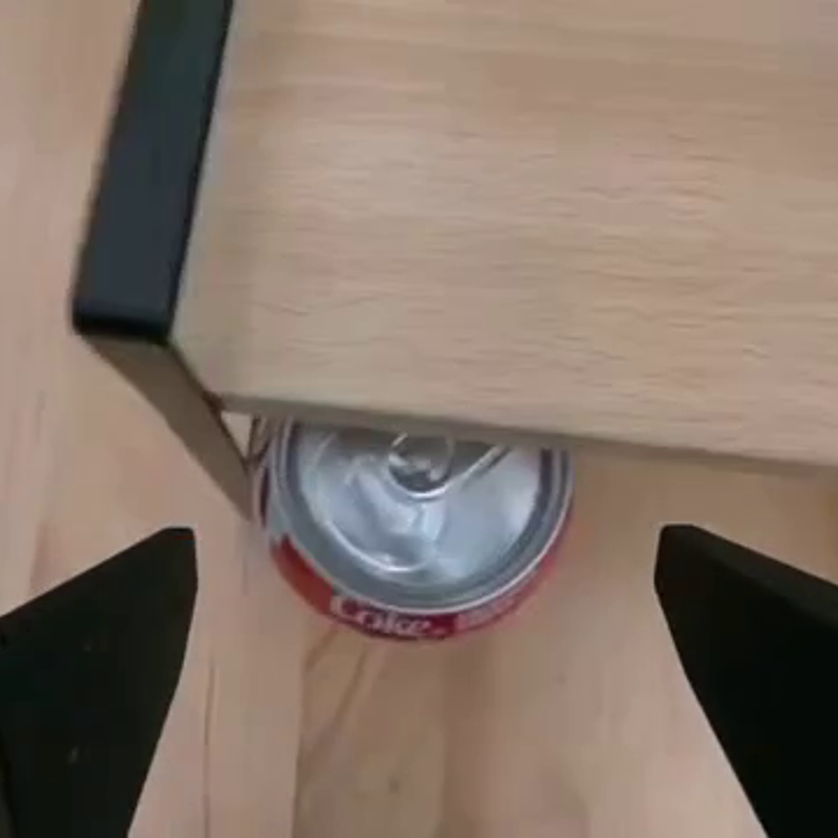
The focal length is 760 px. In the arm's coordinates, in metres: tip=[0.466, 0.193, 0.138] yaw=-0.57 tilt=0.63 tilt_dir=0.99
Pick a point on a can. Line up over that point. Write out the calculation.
Can: pixel (413, 522)
Spot straight below the gripper: (421, 564)
Gap right in the picture ≈ -0.002 m
Gap up in the picture ≈ 0.007 m
Picture right, in the arm's axes = (cos(yaw), sin(yaw)) = (cos(-0.57), sin(-0.57)) = (0.842, -0.540)
Picture up, in the arm's axes = (-sin(yaw), cos(yaw)) = (0.540, 0.842)
Move = gap right × picture right + gap up × picture up = -0.002 × (0.842, -0.540) + 0.007 × (0.540, 0.842) = (0.002, 0.007) m
Target = tip + move = (0.466, 0.193) + (0.002, 0.007) = (0.468, 0.200) m
Length of the move = √(0.002² + 0.007²) = 0.007 m
Lined up before the move (within 0.02 m)? 0.007 < 0.02, so yes
